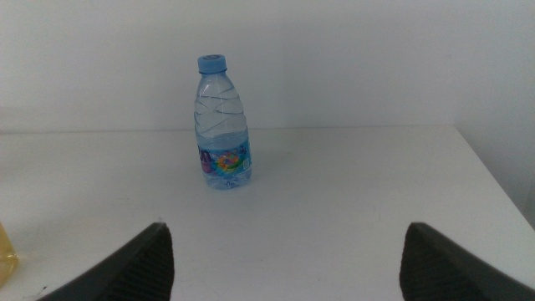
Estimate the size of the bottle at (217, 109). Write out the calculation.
Physical span ≈ 16.5 cm
Edge pixels: (208, 55), (231, 188)
Apparent span = sqrt((231 - 208)^2 + (188 - 55)^2) = 135 px
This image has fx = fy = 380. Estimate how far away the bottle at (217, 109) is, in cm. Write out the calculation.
Distance = focal length * physical span / apparent span = 380 * 16.5 / 135 = 46.4 cm
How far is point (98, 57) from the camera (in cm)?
63.1
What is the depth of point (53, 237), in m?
0.42
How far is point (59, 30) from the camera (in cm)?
61.6
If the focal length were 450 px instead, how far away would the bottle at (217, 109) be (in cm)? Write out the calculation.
Distance = focal length * physical span / apparent span = 450 * 16.5 / 135 = 55.0 cm
